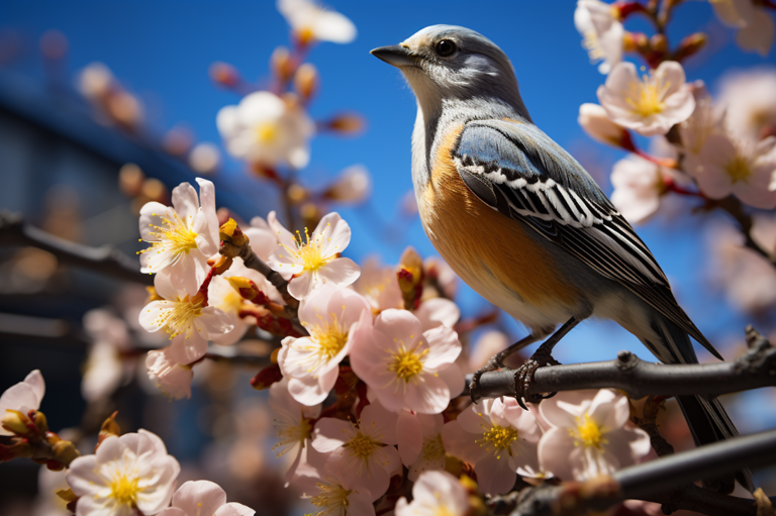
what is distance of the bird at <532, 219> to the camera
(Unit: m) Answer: 0.143 metres.
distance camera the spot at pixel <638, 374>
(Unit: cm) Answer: 9.5 centimetres.
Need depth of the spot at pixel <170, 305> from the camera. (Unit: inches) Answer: 4.5 inches.
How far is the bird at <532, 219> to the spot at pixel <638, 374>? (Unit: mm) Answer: 57 millimetres.
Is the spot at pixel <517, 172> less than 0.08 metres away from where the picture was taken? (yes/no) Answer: No.
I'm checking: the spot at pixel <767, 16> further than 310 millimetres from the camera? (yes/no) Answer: No.
